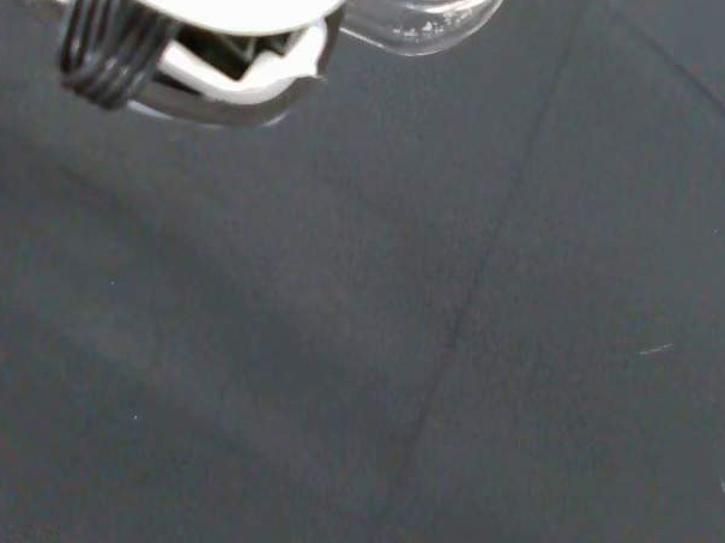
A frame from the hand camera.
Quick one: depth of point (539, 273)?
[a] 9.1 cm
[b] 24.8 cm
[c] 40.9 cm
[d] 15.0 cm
c

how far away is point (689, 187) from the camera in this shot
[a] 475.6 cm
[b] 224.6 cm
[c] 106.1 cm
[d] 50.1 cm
d

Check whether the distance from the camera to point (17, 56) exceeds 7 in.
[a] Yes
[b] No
a

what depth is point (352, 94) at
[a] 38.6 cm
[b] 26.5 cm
a

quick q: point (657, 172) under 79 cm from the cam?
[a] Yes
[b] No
a

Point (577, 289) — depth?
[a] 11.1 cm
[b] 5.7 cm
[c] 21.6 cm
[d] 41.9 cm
d

